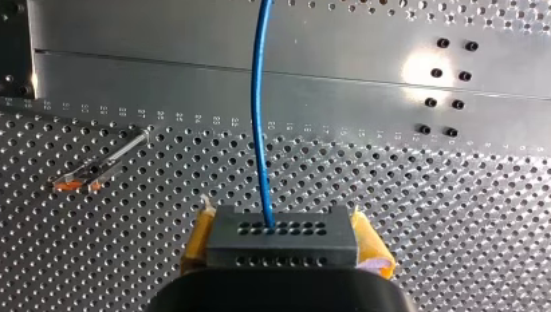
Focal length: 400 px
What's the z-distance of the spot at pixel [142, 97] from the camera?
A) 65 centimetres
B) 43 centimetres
B) 43 centimetres
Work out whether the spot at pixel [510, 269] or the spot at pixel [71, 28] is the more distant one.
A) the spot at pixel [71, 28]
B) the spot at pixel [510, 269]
B) the spot at pixel [510, 269]
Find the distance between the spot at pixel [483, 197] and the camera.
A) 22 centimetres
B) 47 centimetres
B) 47 centimetres
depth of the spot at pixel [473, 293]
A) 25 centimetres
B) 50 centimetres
B) 50 centimetres
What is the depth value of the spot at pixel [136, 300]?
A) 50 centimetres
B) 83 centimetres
A) 50 centimetres
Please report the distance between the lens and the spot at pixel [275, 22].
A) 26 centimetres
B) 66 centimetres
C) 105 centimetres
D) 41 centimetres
D) 41 centimetres
